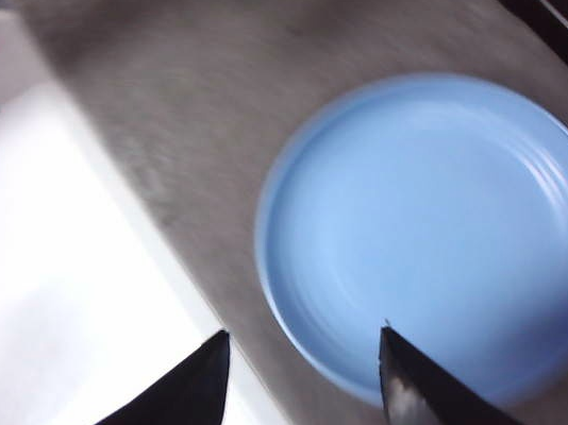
The distance separating the blue plate seen at (433, 207) from the fingertips is 8 inches.
